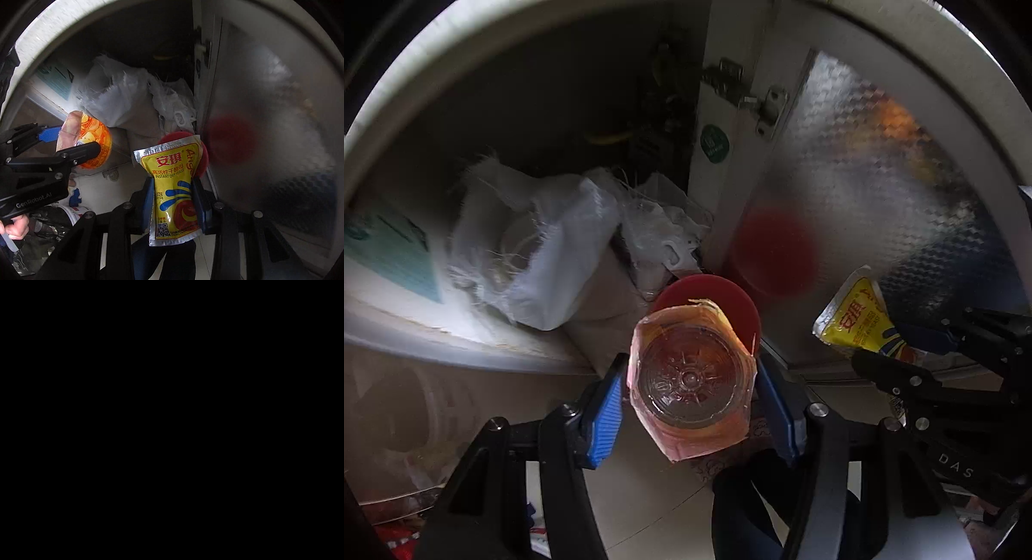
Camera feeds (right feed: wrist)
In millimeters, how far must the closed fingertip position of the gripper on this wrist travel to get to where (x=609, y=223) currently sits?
174

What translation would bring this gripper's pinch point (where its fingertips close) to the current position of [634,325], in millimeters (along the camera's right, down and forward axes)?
(-132, 52, 462)

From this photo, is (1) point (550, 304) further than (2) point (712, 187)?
No

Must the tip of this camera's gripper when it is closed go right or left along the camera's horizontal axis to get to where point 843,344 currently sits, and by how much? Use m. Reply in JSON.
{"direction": "right", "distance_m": 0.091}

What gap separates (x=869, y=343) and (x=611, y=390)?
5.73 inches

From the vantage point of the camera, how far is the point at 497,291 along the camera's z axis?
0.196 metres

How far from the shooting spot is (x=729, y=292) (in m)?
0.557

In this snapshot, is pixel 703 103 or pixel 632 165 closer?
pixel 703 103

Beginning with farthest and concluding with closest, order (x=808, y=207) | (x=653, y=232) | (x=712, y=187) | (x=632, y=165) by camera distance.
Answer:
(x=632, y=165), (x=653, y=232), (x=712, y=187), (x=808, y=207)

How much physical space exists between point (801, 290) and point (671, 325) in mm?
347

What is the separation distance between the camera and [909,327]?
0.125 m

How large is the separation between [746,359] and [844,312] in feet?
0.292

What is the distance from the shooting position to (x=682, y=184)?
47.0 cm

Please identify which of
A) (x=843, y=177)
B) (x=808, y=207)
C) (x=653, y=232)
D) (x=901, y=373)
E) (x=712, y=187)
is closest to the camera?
(x=901, y=373)

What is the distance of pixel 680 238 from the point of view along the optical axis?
20.27 inches

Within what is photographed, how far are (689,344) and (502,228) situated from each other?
0.972 feet

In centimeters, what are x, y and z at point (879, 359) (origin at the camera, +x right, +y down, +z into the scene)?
(10.3, 3.9, 11.3)

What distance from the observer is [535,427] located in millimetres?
64

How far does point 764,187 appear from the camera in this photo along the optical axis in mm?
293

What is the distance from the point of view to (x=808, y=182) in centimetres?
24.0

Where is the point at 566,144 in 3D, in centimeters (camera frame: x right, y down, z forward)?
(-33.5, -38.0, 57.0)

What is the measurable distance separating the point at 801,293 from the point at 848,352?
0.281 m

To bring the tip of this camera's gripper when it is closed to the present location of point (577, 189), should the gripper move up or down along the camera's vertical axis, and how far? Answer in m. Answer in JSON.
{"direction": "up", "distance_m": 0.130}

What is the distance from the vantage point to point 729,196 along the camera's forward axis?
34.4cm

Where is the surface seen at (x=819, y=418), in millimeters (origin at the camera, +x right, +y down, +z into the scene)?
(41, 41, 69)

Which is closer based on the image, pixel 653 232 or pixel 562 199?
pixel 562 199

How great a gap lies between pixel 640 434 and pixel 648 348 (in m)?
0.698
